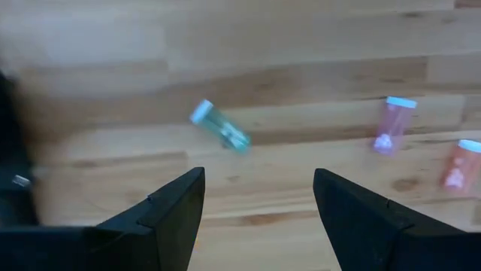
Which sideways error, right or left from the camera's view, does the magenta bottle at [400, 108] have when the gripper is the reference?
Right.
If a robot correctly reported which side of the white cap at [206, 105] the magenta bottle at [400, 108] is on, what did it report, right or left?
Right.
